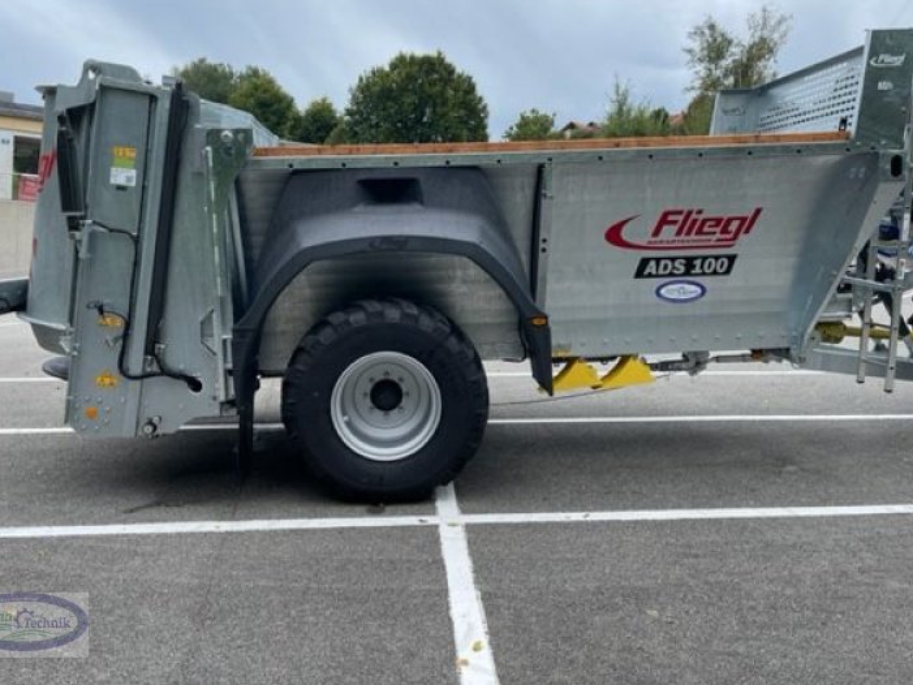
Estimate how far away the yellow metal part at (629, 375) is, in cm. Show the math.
Edges: (597, 388), (655, 378)
Physical size ≈ 33.8 cm
Size in the image = √((655 - 597)² + (388 - 378)²) = 59 px
Focal length ≈ 850 px
Distance = focal length · physical size / size in the image = 850 · 33.8 / 59 = 486.9 cm
